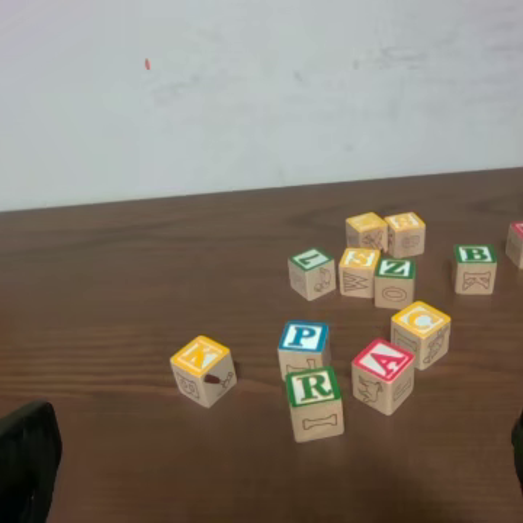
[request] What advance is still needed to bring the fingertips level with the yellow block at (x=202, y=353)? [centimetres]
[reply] 18.4
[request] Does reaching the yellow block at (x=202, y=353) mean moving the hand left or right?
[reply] left
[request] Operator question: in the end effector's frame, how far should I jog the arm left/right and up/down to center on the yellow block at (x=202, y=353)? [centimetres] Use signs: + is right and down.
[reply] (-5.3, 12.1)
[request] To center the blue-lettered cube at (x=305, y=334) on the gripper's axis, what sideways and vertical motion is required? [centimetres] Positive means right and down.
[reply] (1.6, 11.2)
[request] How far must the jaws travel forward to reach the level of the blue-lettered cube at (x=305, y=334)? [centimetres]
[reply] 19.4
